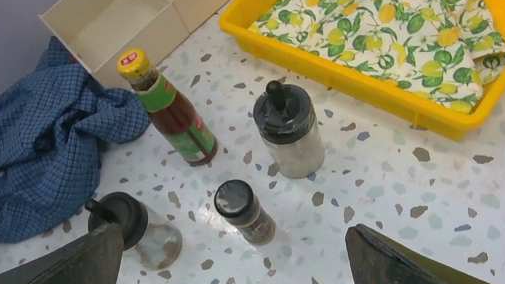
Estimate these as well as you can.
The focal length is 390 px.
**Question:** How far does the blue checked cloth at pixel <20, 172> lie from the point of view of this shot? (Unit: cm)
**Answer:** approximately 58.1 cm

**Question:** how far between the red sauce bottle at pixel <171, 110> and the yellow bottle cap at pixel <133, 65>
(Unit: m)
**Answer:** approximately 0.071 m

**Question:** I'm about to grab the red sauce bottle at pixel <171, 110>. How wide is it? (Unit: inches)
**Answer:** approximately 1.7 in

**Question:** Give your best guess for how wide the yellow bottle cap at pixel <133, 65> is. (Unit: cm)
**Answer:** approximately 3.2 cm

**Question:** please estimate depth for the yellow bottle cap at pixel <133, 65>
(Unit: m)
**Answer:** approximately 0.387 m

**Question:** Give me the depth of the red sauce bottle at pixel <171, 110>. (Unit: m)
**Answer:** approximately 0.443 m

